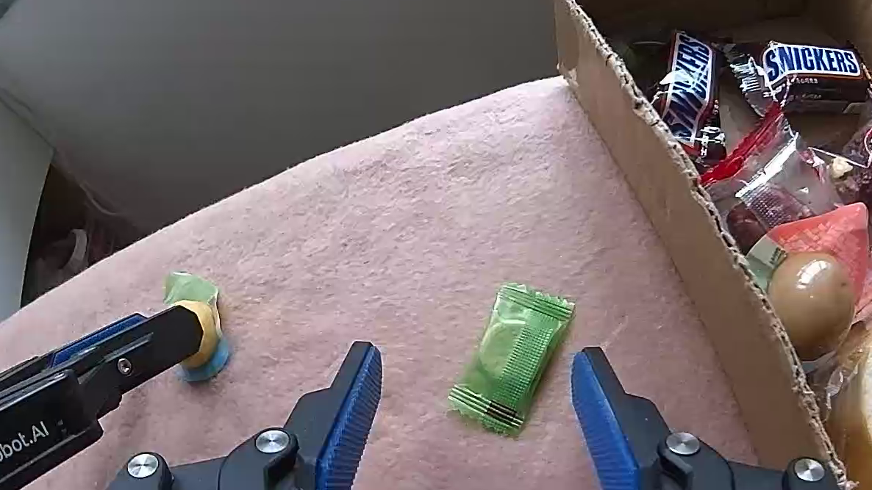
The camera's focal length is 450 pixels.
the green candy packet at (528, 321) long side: 0.048 m
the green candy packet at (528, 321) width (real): 0.022 m
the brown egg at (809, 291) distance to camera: 0.090 m
